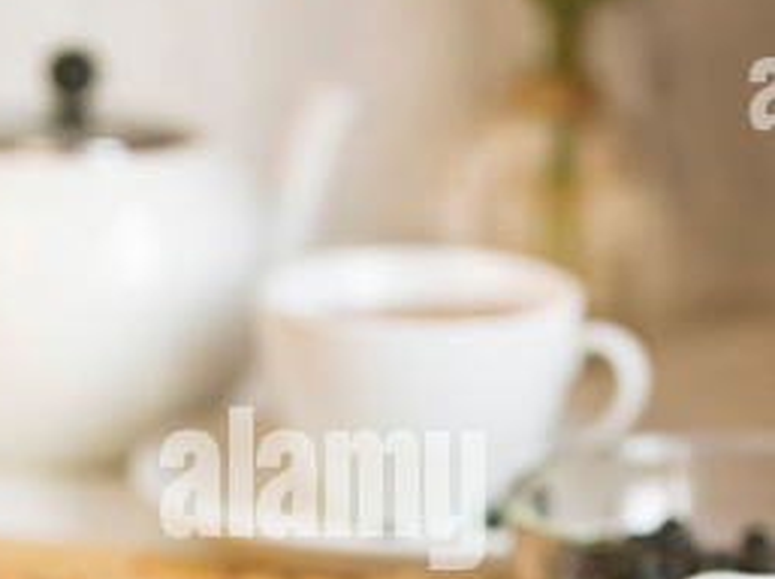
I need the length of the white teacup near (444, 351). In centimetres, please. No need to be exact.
~13 centimeters

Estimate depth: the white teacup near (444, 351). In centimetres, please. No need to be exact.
~111 centimeters

